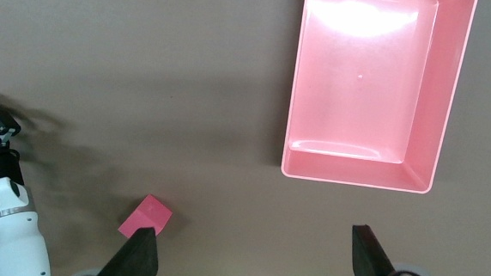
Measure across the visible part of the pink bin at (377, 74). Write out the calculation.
True span ≈ 25.7 cm
Edge pixels: (295, 68), (454, 90)
Span in pixels = √((454 - 295)² + (90 - 68)²) = 161 px
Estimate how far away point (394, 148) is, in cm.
61.9
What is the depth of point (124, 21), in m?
0.583
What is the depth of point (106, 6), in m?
0.578
